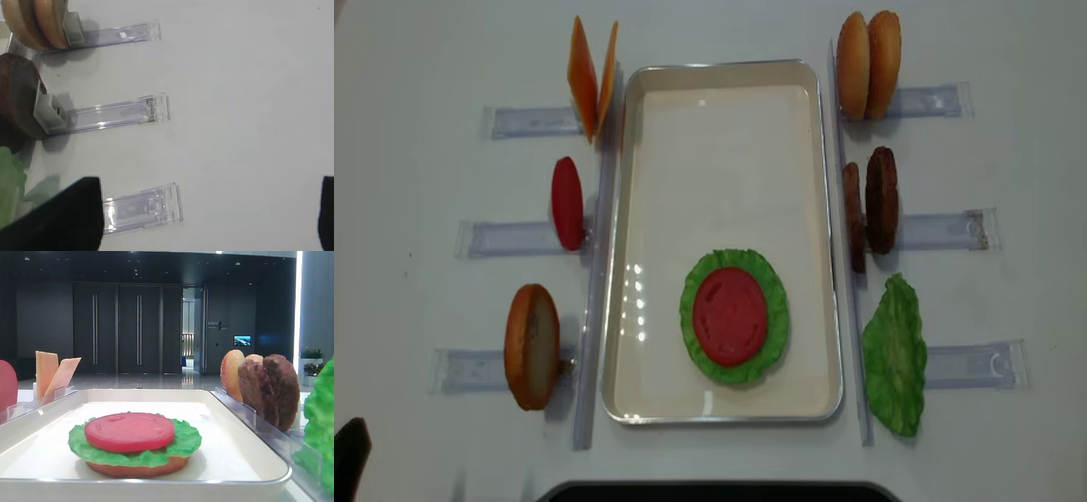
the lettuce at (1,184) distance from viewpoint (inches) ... 11.2
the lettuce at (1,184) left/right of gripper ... left
